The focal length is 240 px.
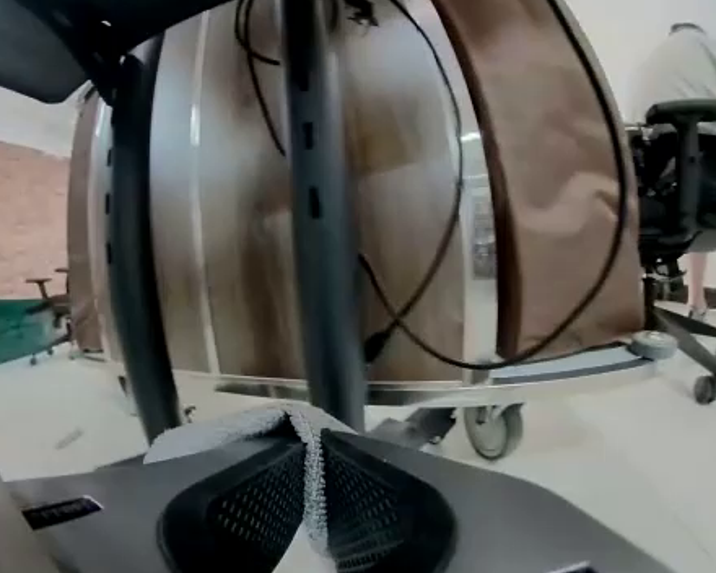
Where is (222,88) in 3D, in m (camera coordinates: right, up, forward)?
(-0.201, 0.321, 0.295)

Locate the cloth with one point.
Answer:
(225,433)

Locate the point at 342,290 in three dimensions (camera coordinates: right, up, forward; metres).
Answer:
(-0.011, -0.003, 0.176)

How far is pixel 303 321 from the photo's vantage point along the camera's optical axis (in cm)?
18.3

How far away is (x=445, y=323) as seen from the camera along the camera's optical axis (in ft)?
0.882

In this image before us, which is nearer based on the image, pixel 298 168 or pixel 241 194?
pixel 298 168

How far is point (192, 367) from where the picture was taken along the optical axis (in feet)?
1.112

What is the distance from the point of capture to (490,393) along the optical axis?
0.885 ft

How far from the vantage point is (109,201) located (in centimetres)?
15.7

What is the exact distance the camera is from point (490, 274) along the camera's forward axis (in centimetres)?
25.5

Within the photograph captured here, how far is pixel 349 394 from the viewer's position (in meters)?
0.187

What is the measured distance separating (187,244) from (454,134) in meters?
0.391

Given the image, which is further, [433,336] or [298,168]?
[433,336]

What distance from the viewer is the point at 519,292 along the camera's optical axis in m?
0.281

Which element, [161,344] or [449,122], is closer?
[161,344]

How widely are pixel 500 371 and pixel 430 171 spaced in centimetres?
24.4

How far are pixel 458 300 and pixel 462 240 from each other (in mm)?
64

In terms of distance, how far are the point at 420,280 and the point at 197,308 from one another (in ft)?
1.057
